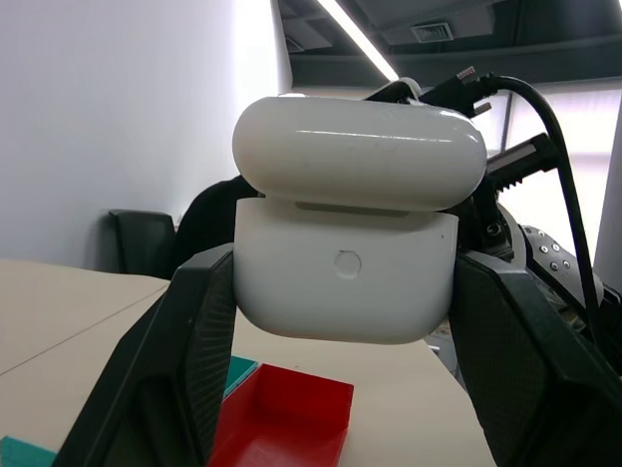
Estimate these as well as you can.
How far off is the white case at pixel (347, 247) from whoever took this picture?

84 mm.

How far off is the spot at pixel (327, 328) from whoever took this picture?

87 mm.

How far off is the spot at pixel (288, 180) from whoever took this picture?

77 mm.

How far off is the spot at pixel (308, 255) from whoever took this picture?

85 mm.

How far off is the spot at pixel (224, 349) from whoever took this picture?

82 mm.

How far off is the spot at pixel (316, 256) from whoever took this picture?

84 mm.

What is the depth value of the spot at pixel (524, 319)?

64 mm.

